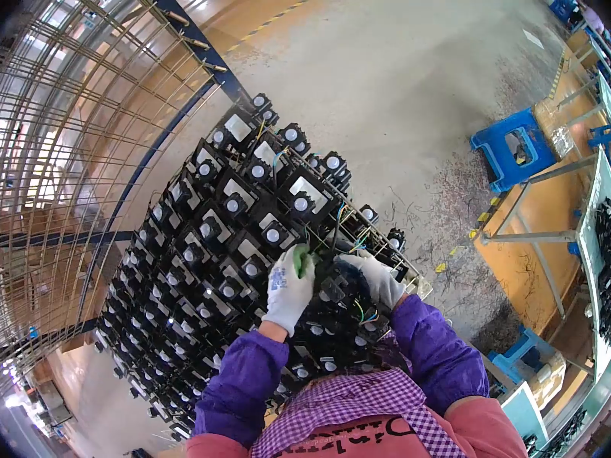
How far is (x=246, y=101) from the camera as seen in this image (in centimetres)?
50.9

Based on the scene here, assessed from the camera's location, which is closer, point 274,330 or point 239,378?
point 239,378

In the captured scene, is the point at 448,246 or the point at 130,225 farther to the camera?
the point at 130,225

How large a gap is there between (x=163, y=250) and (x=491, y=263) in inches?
63.32

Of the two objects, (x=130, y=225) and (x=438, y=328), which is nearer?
(x=438, y=328)

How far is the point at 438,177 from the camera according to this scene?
114.2 cm

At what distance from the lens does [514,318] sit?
3.416 feet

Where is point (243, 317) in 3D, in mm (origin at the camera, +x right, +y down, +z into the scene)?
(-140, 198, 491)

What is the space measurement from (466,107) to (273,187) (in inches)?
60.84

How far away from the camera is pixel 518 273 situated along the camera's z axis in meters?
1.034

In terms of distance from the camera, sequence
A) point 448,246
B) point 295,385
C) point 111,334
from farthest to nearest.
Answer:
point 448,246
point 111,334
point 295,385

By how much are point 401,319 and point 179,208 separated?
528 mm

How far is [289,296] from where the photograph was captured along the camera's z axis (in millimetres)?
350

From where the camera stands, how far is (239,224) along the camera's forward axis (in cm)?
49.5

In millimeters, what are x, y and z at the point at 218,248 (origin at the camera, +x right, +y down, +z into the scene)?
(-196, 44, 508)

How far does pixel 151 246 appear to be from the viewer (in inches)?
20.20

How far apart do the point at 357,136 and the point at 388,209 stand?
0.439 meters

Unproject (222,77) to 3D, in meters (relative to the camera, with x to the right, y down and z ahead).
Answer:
(-0.190, -0.347, 0.434)

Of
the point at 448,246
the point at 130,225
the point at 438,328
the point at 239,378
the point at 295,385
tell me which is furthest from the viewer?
the point at 130,225

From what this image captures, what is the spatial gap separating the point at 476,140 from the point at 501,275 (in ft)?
2.747

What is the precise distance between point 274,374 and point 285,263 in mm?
187

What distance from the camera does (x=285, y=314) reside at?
1.121ft

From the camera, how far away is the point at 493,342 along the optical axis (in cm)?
106.2
